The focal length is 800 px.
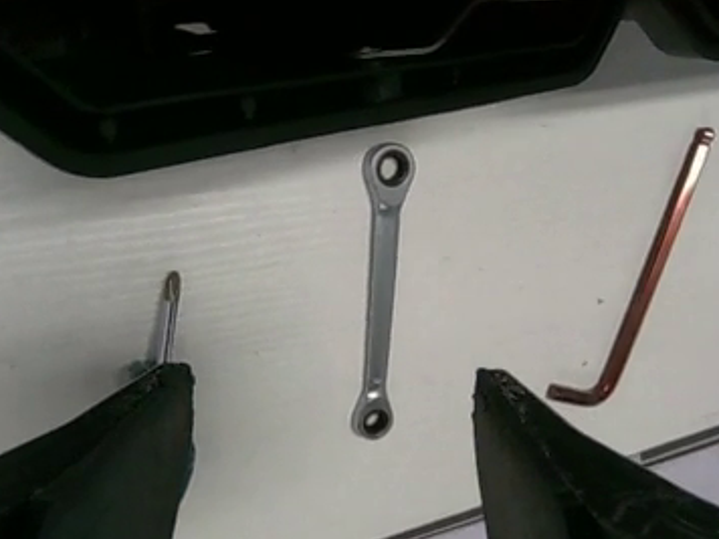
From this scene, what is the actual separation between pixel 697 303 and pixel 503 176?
15.7 centimetres

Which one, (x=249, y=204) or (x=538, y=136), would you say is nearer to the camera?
(x=249, y=204)

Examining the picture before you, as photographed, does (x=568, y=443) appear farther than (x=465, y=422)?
No

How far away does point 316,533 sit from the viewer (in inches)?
15.14

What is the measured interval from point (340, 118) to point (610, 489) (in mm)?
121

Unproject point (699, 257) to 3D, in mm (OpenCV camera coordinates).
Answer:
(189, -7, 441)

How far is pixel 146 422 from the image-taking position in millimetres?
119

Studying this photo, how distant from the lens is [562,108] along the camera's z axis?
0.380 meters

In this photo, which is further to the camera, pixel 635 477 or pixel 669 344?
pixel 669 344

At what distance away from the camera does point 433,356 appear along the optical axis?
0.386m

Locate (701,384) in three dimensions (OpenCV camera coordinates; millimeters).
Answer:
(203, 69, 467)

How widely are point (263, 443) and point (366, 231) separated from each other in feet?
0.353

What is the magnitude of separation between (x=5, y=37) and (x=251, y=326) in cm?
21.8

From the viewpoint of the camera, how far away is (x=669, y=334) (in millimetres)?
446

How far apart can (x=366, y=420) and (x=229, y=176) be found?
13.4 cm

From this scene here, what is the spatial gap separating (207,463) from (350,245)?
0.117 metres

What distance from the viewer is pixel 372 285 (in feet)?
1.187

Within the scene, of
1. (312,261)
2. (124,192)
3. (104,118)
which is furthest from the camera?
(312,261)

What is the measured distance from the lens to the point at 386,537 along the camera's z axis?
1.322 feet

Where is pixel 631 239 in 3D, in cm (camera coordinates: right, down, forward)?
(14.3, -1.6, 41.8)

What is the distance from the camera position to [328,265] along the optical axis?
352 millimetres

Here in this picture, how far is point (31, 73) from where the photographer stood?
0.458 feet

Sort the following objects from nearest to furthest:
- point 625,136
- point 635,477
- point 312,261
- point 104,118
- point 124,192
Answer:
point 635,477 → point 104,118 → point 124,192 → point 312,261 → point 625,136
